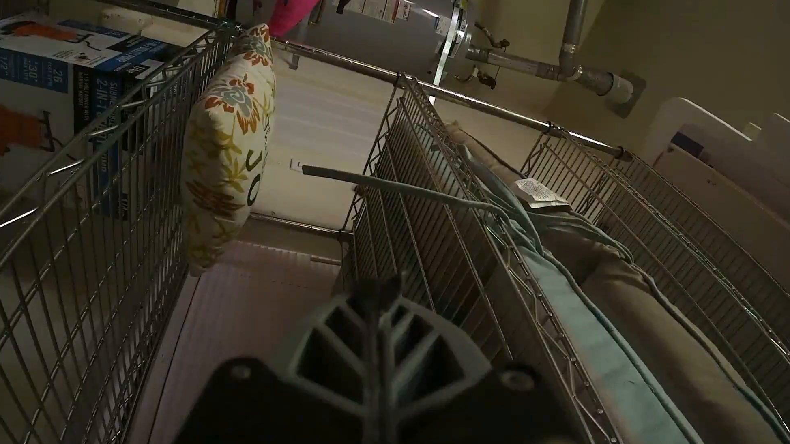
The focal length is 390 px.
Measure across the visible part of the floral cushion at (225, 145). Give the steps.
Physical size ≈ 40.2 cm
Opposite edges: (206, 269), (244, 32)
Apparent size = √((244 − 206)² + (269 − 32)²) = 240 px
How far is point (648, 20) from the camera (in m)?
2.378
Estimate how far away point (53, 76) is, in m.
0.473
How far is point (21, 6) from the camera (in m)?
0.593
